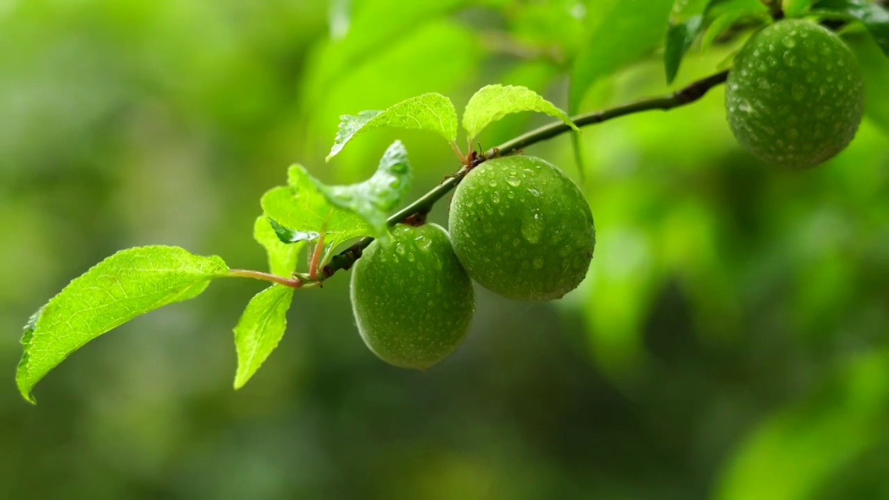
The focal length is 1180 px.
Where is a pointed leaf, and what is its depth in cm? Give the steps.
Location: (110, 303)
Endpoints: (16, 373), (215, 256)
Size in pixels = sqrt((215 - 16)**2 + (373 - 256)**2) = 231 px
Actual size ~ 4.9 cm
Distance = focal length * actual size / size in pixels = 1180 * 4.9 / 231 = 25.0 cm
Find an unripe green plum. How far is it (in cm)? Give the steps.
Location: (794, 94)
Endpoints: (787, 165), (800, 19)
Size in pixels = sqrt((800 - 787)**2 + (165 - 19)**2) = 147 px
Actual size ~ 3.2 cm
Distance = focal length * actual size / size in pixels = 1180 * 3.2 / 147 = 25.7 cm
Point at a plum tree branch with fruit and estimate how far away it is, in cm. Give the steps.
Location: (526, 142)
Endpoints: (323, 269), (726, 70)
Size in pixels = sqrt((726 - 323)**2 + (269 - 70)**2) = 449 px
Actual size ~ 10.0 cm
Distance = focal length * actual size / size in pixels = 1180 * 10.0 / 449 = 26.3 cm
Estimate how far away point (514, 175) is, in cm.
24.7
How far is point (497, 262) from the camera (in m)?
0.24
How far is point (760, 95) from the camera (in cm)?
25.8
